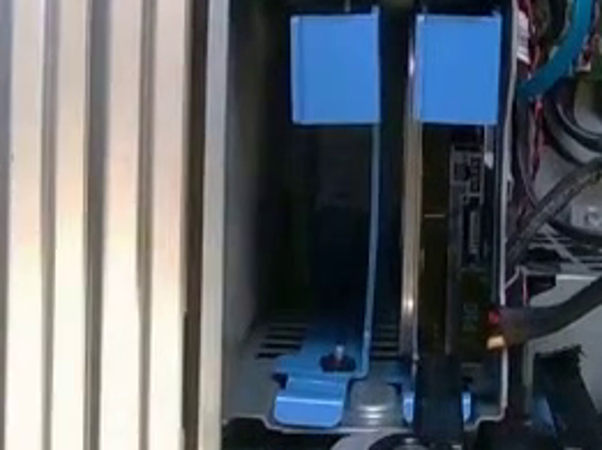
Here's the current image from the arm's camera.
How far off is the disk at column 453, row 218 from whoever took this picture? I need it in centimeters. Number only. Answer: 22.4
From the spot at column 365, row 368, how far is the disk at column 453, row 218? I need it in centimeters. Number only. Answer: 5.4
How far off is the spot at column 365, row 368 from whoever took this picture? I need it in centimeters. Number only. Answer: 25.3
What's the distance to the spot at column 298, row 345 from the camera position? I need it in centimeters. Number only. Answer: 28.2
What's the camera depth reading for the spot at column 296, row 432? I need it in centimeters. Number only. Answer: 22.9
